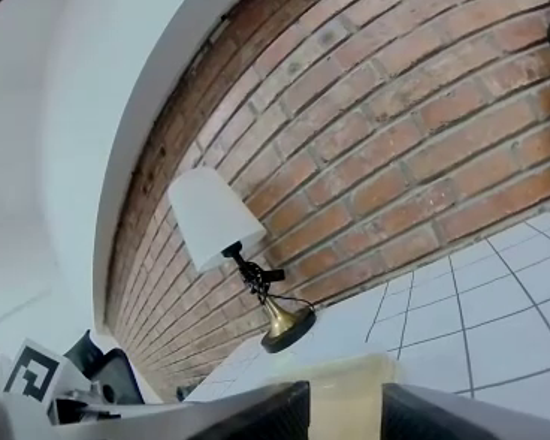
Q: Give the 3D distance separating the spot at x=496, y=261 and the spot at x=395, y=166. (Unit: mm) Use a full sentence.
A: The straight-line distance between the spot at x=496, y=261 and the spot at x=395, y=166 is 225 mm.
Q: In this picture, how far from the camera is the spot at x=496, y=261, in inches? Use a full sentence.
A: The spot at x=496, y=261 sits 7.3 in from the camera.
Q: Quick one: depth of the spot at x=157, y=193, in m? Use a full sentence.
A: In camera coordinates, the spot at x=157, y=193 has a depth of 0.798 m.
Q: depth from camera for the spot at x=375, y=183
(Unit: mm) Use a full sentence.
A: The spot at x=375, y=183 appears at a camera distance of 379 mm.
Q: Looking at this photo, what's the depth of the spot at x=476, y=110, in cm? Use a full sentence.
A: The spot at x=476, y=110 has a depth from the camera of 26.1 cm.
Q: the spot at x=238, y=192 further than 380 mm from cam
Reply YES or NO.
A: YES
